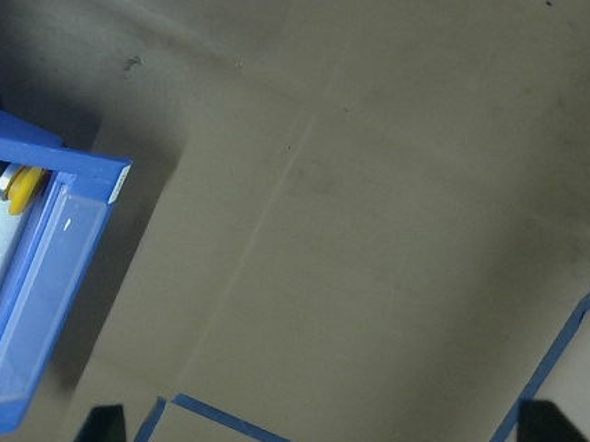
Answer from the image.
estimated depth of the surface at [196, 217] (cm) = 44
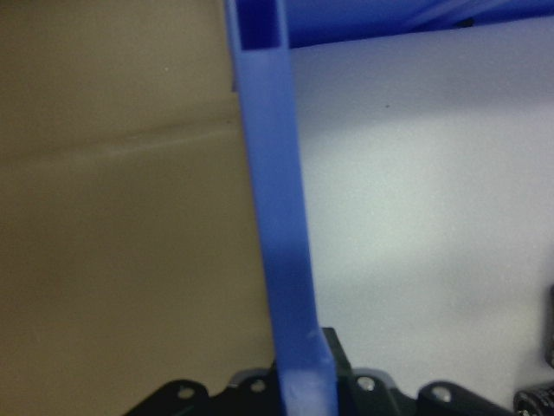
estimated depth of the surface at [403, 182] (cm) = 21
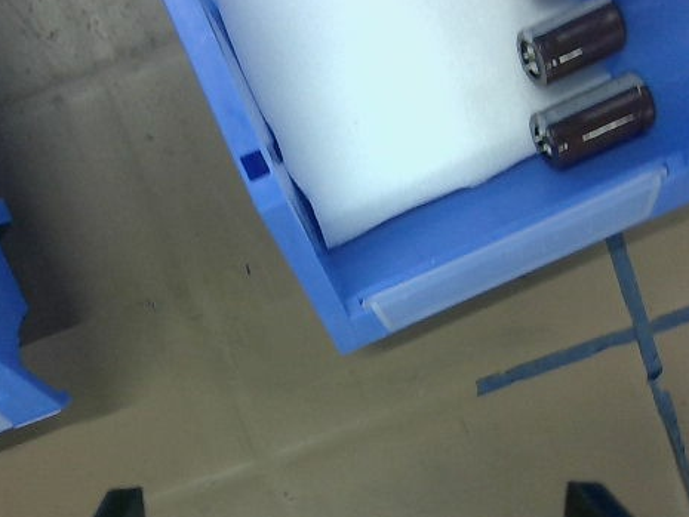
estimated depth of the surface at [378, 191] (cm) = 36
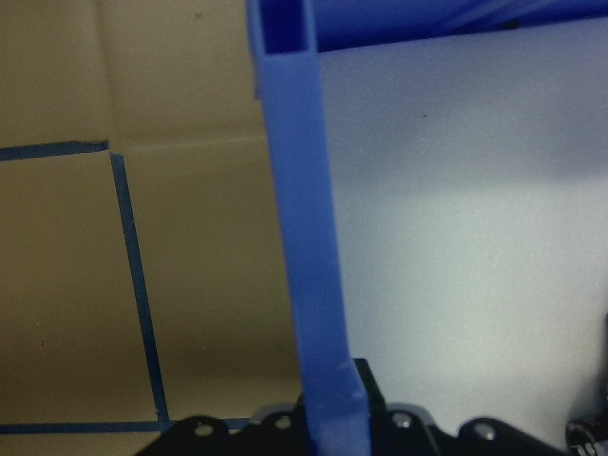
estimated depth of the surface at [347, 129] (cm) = 20
